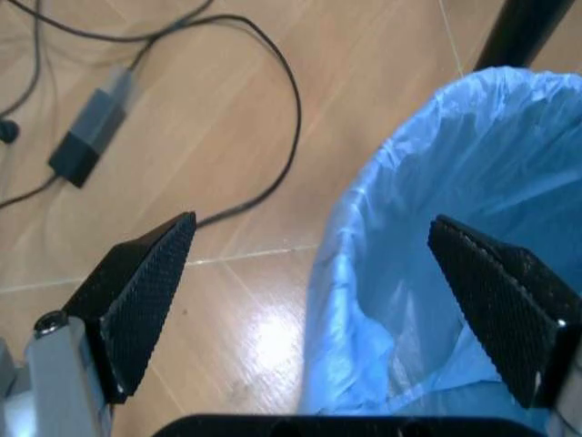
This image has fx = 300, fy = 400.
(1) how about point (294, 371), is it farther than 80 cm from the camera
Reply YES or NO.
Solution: NO
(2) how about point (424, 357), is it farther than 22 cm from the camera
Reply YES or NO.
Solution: YES
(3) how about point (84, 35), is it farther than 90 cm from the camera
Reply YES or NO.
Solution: NO
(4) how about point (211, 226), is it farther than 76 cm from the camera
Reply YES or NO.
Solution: NO
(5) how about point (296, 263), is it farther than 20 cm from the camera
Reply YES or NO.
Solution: YES
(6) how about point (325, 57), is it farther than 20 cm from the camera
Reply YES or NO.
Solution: YES
